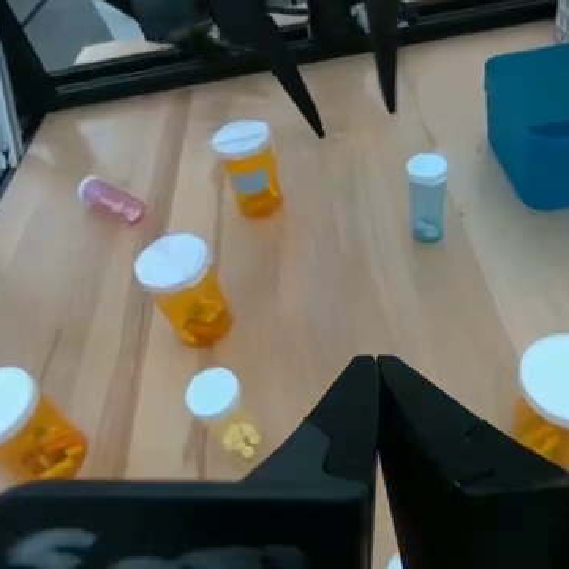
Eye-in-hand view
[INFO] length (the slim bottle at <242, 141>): 8 centimeters
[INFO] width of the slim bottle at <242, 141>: 4 centimeters
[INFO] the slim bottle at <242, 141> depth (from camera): 38 centimeters
